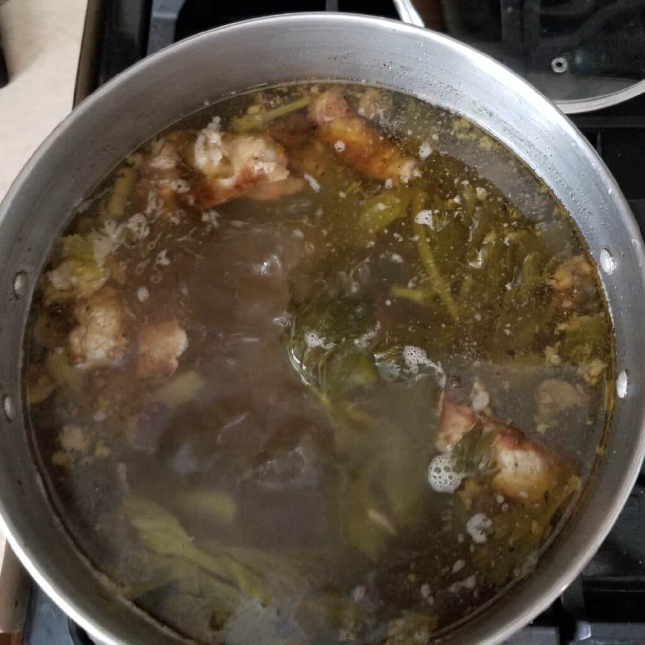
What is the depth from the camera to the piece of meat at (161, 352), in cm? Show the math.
Edge pixels: (163, 320), (162, 374)
True size across the line of sight ≈ 2.7 cm
Size in the image = √((163 − 162)² + (374 − 320)²) = 54 px
Focal length ≈ 820 px
Depth = focal length × true size / size in the image = 820 × 2.7 / 54 = 41.0 cm
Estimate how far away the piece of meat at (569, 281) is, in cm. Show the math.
Edge pixels: (555, 292), (595, 267)
True size across the line of sight ≈ 2.5 cm
Size in the image = √((595 − 555)² + (292 − 267)²) = 47 px
Depth = focal length × true size / size in the image = 820 × 2.5 / 47 = 43.6 cm
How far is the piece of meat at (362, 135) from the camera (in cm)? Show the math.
Edge pixels: (313, 98), (405, 182)
True size across the line of sight ≈ 6.8 cm
Size in the image = √((405 − 313)² + (182 − 98)²) = 125 px
Depth = focal length × true size / size in the image = 820 × 6.8 / 125 = 44.6 cm
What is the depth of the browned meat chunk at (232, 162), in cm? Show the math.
Edge pixels: (187, 162), (288, 162)
True size across the line of sight ≈ 5.4 cm
Size in the image = 288 − 187 = 101 px
Depth = focal length × true size / size in the image = 820 × 5.4 / 101 = 43.8 cm
